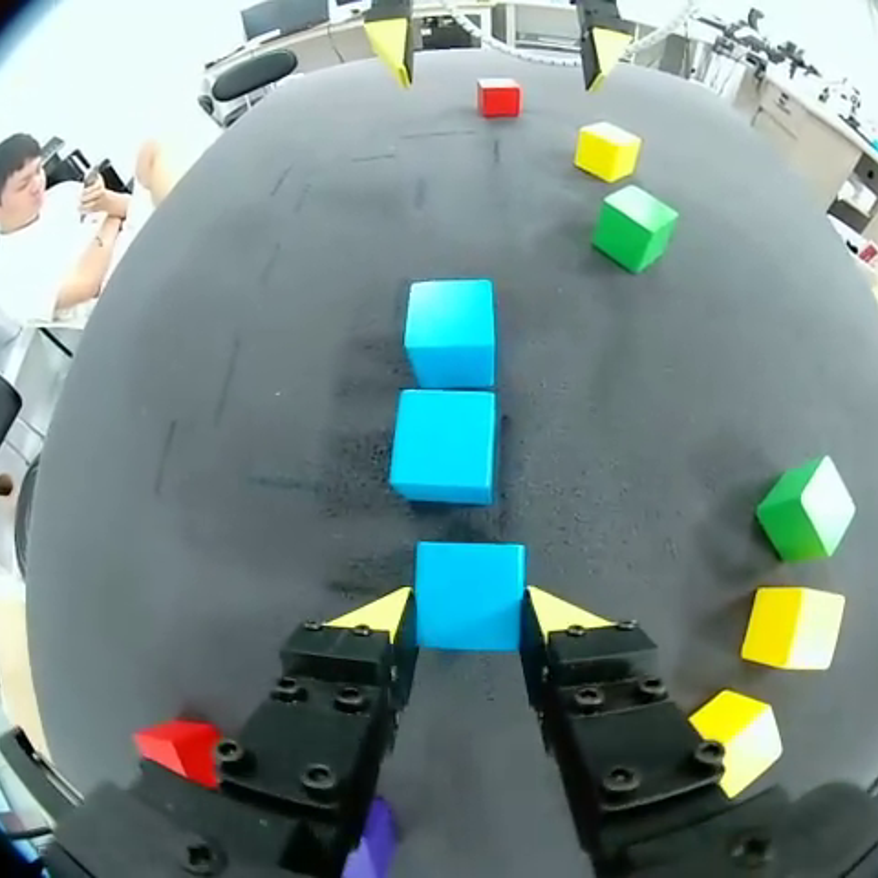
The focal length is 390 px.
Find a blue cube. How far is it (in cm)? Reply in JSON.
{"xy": [452, 311], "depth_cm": 12.7}
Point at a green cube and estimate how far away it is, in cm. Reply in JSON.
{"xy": [635, 224], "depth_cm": 14.3}
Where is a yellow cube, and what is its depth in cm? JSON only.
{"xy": [736, 721], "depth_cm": 8.3}
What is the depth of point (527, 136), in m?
0.217
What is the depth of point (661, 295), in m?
0.163
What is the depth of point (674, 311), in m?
0.160
